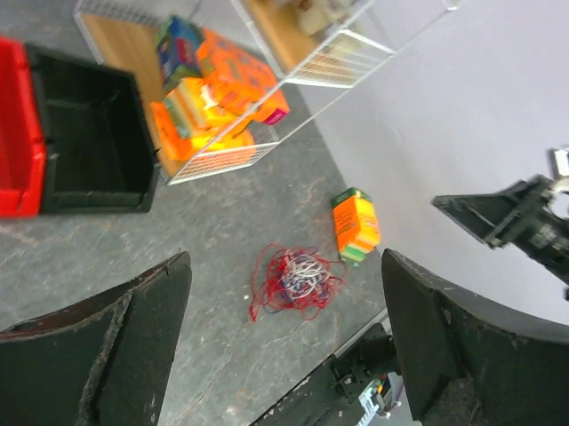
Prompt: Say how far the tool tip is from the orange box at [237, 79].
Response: Close to 40.3 centimetres.

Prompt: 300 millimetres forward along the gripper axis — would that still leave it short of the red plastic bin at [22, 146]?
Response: no

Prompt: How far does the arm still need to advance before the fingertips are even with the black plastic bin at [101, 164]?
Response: 25.7 centimetres forward.

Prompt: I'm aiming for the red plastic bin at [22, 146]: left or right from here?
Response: Confirmed: left.

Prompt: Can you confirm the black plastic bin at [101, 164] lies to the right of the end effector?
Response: no

